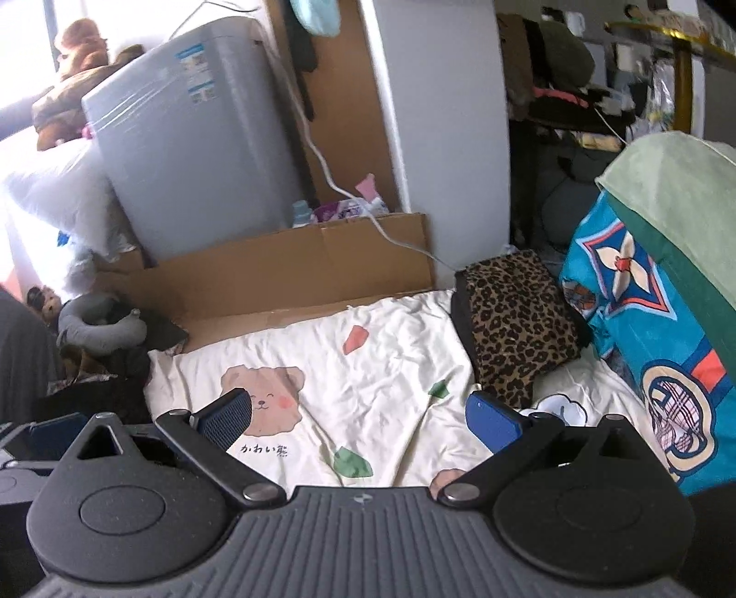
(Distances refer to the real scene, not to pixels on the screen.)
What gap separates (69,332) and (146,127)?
56.6 centimetres

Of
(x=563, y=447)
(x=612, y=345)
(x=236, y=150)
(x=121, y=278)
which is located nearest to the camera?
(x=563, y=447)

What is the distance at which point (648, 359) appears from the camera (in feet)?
1.215

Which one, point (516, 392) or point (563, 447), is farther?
point (516, 392)

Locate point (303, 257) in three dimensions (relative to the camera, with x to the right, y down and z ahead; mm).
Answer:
(-145, -130, 814)

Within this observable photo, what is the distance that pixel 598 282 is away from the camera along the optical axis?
0.479 m

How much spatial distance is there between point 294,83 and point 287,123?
14.2 centimetres

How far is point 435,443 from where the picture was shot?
54.5 cm

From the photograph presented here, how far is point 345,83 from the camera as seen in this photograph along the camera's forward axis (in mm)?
780

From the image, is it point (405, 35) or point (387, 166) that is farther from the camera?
point (387, 166)

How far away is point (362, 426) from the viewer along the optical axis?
0.597 meters

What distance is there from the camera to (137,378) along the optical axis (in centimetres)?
71.0

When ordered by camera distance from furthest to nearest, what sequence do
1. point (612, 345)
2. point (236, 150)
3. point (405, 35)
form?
point (236, 150)
point (612, 345)
point (405, 35)

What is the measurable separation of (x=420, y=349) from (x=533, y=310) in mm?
244

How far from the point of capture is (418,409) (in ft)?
1.949

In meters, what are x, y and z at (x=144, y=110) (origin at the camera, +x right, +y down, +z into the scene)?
(-0.523, -0.480, 0.586)

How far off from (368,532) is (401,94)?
2.232ft

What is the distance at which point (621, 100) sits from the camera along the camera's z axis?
58.2 centimetres

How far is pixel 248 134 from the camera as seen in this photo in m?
0.689

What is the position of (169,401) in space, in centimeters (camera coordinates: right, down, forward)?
(-46.3, 21.3, 70.1)

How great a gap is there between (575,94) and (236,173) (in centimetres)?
91.1

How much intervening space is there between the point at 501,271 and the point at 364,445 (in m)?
0.455

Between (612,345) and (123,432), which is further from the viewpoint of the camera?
(612,345)
